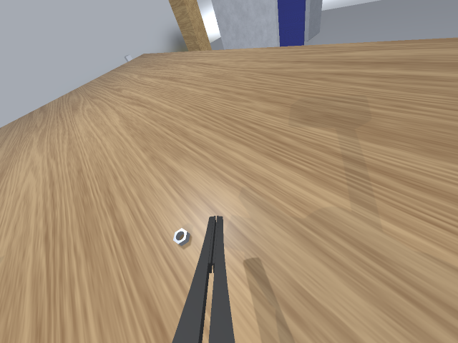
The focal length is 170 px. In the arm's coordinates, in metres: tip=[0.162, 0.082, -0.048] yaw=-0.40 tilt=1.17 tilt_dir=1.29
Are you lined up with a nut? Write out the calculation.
Nut: pixel (178, 236)
Where the gripper would land if lowered vertically: (230, 237)
Offset right in the image ≈ -0.051 m
Offset up in the image ≈ 0.006 m
Image right, in the arm's axes = (cos(yaw), sin(yaw)) = (cos(-0.40), sin(-0.40)) = (0.921, -0.389)
Image up, in the arm's axes = (-sin(yaw), cos(yaw)) = (0.389, 0.921)
Move = offset right * image right + offset up * image up = -0.051 * (0.921, -0.389) + 0.006 * (0.389, 0.921) = (-0.045, 0.025) m
Target = tip + move = (0.162, 0.082) + (-0.045, 0.025) = (0.117, 0.107) m
Distance to move = sqrt((-0.045)^2 + 0.025^2) = 0.051 m
Lined up (within 0.02 m)? 0.051 >= 0.02, so no
